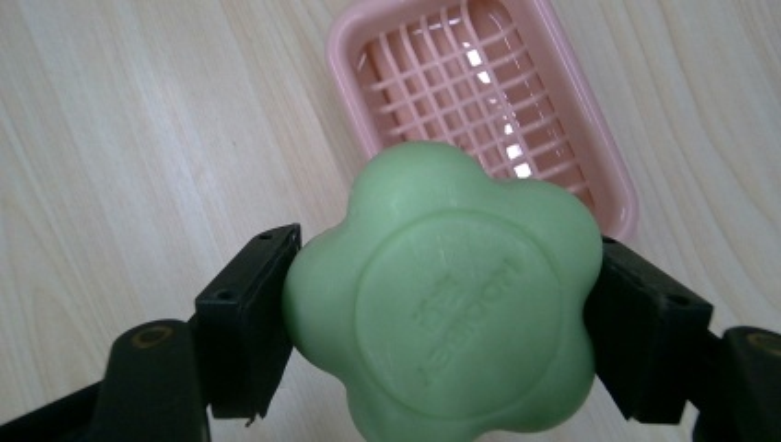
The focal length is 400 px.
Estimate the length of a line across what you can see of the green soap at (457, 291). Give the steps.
True size ≈ 5.8 cm
Opposite edges: (284, 291), (588, 291)
Size in the image = 588 − 284 = 304 px
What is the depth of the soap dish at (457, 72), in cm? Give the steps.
True size ≈ 10.2 cm
Opposite edges: (330, 37), (607, 127)
Size in the image = √((607 − 330)² + (127 − 37)²) = 291 px
Distance = focal length × true size ÷ size in the image = 400 × 10.2 ÷ 291 = 14.0 cm
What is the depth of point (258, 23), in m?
0.177
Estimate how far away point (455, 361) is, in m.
0.068
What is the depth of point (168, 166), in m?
0.174
